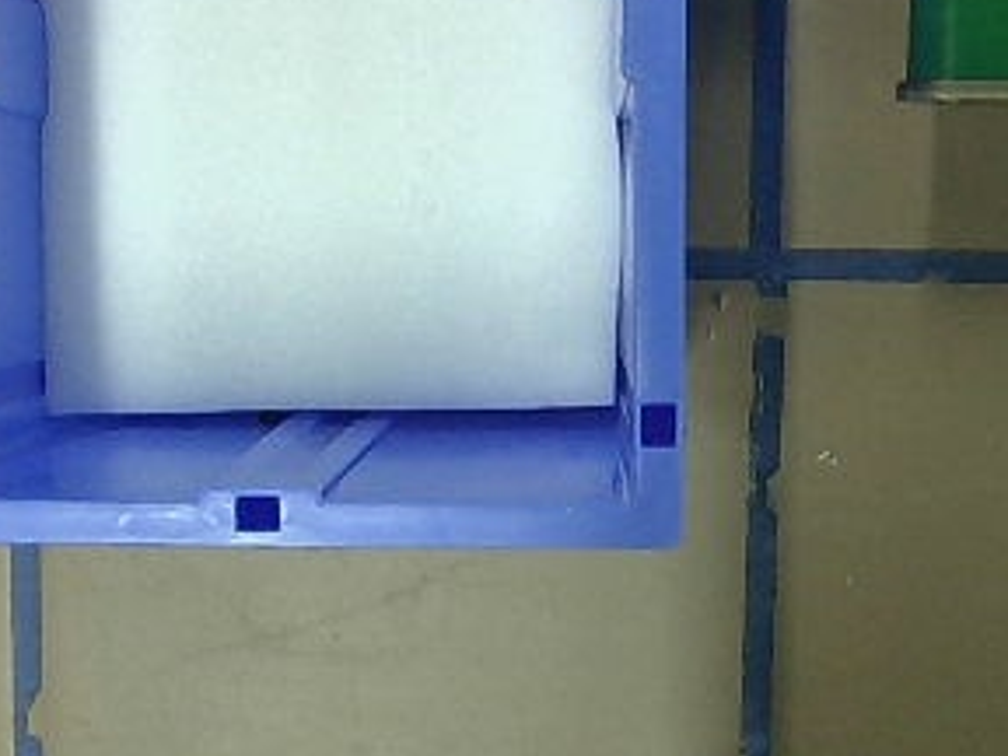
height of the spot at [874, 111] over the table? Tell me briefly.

It's 0.000 m up.

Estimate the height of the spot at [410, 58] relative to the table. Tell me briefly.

Its height is 0.034 m.

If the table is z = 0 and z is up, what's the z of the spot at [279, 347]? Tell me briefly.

It's 0.037 m up.

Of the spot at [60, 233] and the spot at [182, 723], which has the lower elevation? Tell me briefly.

It's the spot at [182, 723].

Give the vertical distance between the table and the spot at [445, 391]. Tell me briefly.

Its height is 0.037 m.

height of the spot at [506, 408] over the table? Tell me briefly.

Its height is 0.038 m.

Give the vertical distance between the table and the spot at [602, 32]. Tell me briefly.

It's 0.033 m up.

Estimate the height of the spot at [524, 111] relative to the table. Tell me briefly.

Its height is 0.034 m.

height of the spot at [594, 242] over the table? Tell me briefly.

Its height is 0.034 m.

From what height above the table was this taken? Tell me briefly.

The camera is at 0.516 m.

